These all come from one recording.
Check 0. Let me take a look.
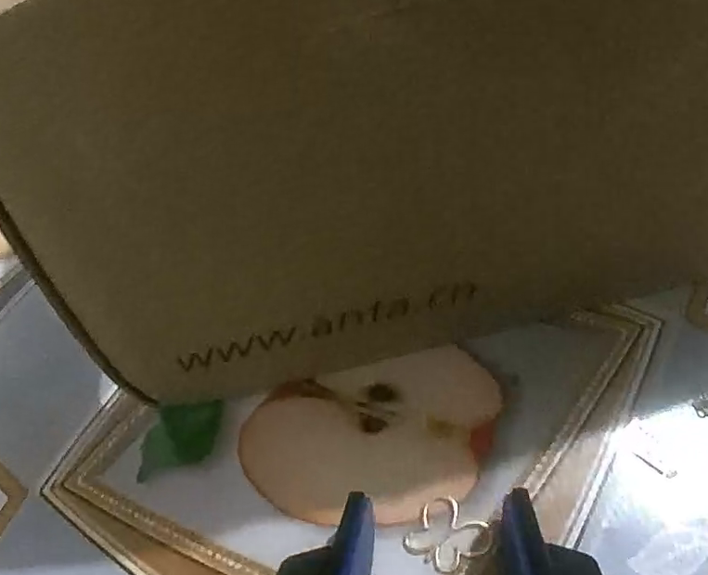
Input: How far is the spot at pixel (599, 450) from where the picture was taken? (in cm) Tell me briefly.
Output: Depth: 12.9 centimeters.
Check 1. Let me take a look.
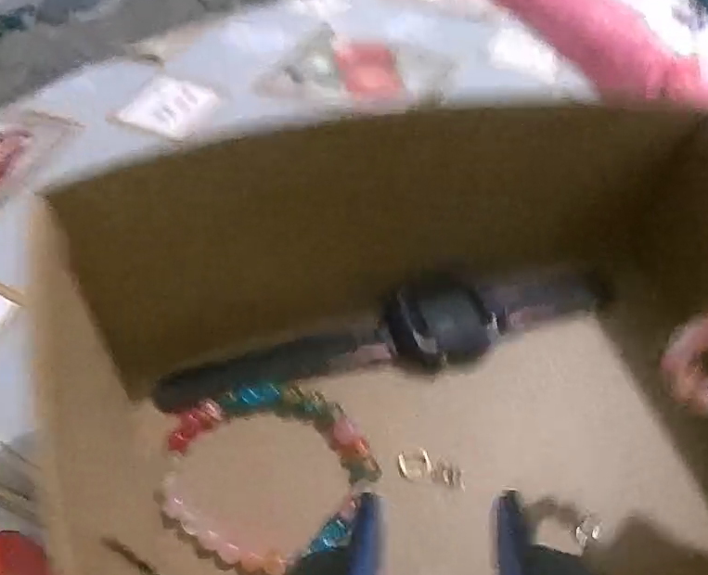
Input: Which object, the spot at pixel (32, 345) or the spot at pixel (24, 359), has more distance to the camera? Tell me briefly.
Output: The spot at pixel (24, 359), it's more distant.
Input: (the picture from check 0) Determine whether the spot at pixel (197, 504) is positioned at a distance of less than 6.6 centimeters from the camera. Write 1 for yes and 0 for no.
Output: 0
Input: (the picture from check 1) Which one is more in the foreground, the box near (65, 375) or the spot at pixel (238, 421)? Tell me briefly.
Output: The box near (65, 375).
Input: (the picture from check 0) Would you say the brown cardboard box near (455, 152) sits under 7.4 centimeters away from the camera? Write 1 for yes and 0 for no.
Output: 0
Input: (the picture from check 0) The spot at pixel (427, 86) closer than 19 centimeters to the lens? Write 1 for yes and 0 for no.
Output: 1
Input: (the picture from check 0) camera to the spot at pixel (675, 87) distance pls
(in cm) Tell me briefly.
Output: Roughly 10.0 centimeters.
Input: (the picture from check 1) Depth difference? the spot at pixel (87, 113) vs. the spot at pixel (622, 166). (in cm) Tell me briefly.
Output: 11.6 centimeters farther.
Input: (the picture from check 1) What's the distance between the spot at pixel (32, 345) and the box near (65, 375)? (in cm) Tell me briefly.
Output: I'd say 1.7 centimeters.
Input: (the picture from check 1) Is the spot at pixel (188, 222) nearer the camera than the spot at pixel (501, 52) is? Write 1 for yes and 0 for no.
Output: 1
